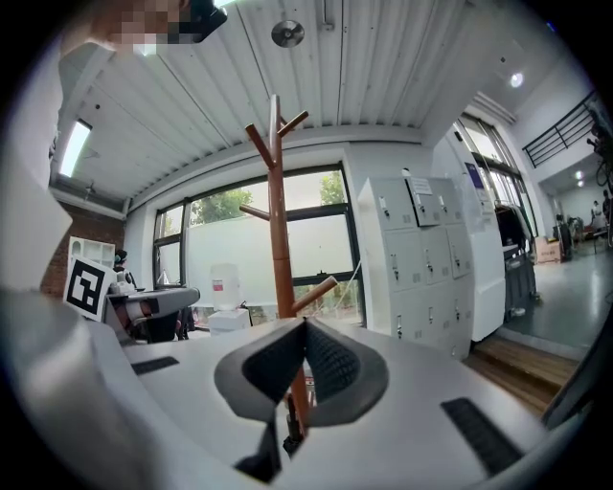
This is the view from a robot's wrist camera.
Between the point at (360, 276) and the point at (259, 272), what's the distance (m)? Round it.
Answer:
1.26m
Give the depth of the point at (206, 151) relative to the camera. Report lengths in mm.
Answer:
1585mm
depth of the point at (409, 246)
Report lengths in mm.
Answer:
941mm
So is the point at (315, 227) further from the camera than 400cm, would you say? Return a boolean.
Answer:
false
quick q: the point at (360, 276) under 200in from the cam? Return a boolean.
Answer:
true
